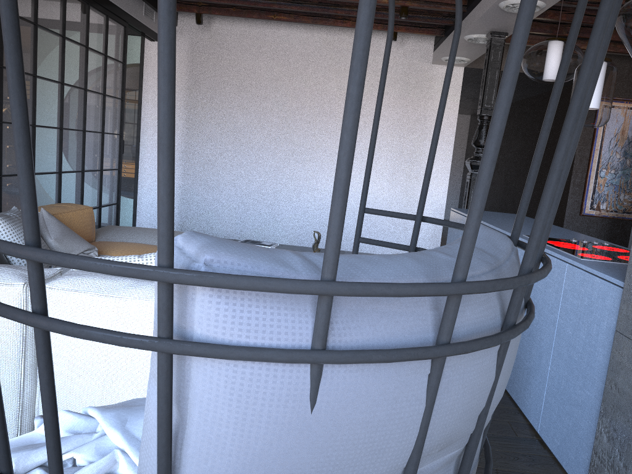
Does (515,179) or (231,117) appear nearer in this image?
(231,117)

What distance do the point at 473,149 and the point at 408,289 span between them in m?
12.1

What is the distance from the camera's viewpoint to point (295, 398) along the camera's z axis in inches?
17.1

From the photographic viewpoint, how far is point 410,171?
6.90m

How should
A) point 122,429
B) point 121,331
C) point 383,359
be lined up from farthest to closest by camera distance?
point 121,331 > point 122,429 > point 383,359

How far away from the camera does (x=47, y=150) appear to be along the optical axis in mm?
4474

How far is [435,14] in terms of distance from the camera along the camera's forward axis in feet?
18.0

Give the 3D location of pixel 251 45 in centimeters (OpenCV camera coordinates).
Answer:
(-79, -240, 674)

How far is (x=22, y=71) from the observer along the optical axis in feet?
1.33

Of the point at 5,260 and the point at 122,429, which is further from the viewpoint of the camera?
the point at 5,260

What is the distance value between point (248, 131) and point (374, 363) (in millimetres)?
6674

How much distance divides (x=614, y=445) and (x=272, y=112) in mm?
5707

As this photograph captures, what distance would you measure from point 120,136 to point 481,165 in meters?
6.04

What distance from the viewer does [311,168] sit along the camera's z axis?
6940 mm

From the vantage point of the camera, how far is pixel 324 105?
6.82 meters

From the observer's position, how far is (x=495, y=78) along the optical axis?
15.9 ft

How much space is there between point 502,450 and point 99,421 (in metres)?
2.06

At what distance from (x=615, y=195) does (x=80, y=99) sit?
6.18m

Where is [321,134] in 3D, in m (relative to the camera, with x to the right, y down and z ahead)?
(0.07, -1.33, 6.87)

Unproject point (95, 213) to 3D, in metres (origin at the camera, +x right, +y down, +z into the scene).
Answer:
(-2.22, -0.28, 5.51)

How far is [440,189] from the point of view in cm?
692

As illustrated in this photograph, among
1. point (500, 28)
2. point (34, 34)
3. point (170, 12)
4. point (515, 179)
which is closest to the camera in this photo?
point (170, 12)

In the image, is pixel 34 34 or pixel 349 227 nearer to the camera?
pixel 34 34
